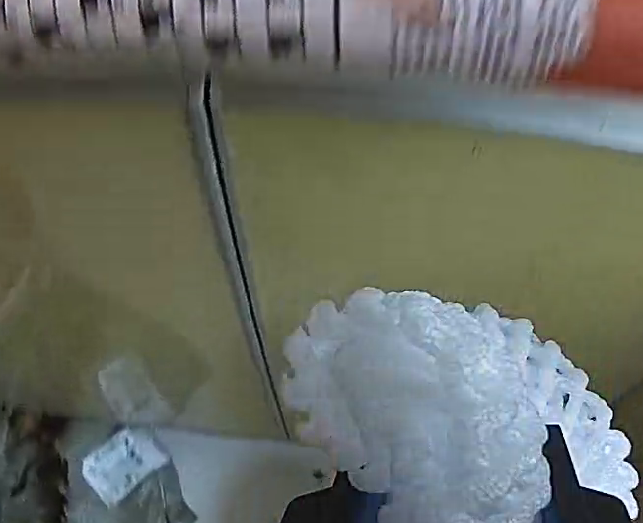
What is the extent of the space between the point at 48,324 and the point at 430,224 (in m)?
0.362

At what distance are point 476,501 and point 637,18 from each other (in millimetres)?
150

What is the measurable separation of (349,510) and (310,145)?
20.4cm

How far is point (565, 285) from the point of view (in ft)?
1.209

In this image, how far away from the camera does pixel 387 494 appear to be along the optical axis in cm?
9.7

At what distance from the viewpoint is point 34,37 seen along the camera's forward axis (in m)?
0.195

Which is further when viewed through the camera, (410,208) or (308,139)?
(410,208)

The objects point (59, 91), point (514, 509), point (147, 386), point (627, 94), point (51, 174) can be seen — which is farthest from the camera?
point (147, 386)

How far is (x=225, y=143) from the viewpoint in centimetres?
27.9

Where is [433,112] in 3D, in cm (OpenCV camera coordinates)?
(4.5, -6.2, 24.5)

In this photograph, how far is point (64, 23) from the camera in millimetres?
184

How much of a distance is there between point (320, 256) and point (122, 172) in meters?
0.129

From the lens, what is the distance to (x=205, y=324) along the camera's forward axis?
48.0 cm

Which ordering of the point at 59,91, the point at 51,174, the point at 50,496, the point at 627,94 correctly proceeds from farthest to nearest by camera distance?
the point at 50,496, the point at 51,174, the point at 59,91, the point at 627,94

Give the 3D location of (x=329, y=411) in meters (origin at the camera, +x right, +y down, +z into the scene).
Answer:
(0.001, 0.028, 0.111)

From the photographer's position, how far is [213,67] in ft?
0.738

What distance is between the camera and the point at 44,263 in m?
0.410

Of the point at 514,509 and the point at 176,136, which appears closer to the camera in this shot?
the point at 514,509

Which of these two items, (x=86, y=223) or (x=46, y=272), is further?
(x=46, y=272)

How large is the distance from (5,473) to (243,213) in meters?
0.654

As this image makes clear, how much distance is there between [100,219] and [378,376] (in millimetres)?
286

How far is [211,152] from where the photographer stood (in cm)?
28.7

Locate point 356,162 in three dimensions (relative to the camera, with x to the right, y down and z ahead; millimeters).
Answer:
(16, -46, 282)
